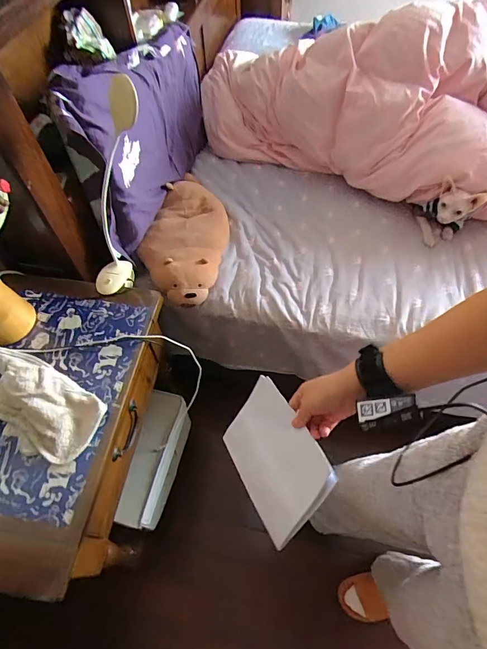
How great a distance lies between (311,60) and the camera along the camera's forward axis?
3.347 ft

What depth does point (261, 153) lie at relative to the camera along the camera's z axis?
3.957 ft

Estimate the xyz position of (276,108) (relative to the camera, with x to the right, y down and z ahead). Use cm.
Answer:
(10.0, -66.1, 114.8)

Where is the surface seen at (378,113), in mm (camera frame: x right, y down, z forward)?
(376, -586, 1043)

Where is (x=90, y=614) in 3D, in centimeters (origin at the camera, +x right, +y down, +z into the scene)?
(-43.8, 82.8, 107.3)

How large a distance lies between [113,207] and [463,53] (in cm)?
101.5

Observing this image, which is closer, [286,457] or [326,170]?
[286,457]

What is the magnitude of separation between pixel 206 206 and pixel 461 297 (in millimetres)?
724

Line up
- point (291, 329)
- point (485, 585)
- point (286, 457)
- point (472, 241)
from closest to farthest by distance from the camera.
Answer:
point (485, 585) → point (286, 457) → point (291, 329) → point (472, 241)

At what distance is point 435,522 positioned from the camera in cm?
50.3

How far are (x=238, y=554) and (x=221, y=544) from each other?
6.4cm

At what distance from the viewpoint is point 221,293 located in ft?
3.23

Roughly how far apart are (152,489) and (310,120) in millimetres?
1129

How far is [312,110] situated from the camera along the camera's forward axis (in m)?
1.10

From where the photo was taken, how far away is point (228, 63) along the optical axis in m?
1.18

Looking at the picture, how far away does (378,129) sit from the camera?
3.463ft

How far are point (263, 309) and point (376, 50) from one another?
75.9 centimetres

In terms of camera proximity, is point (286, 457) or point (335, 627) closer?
point (286, 457)

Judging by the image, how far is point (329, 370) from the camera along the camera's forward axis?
3.431 feet

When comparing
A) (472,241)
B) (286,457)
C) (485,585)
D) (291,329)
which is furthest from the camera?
(472,241)

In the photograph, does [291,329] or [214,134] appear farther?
[214,134]

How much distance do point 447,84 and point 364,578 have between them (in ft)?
4.58

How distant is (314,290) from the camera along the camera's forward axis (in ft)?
3.29
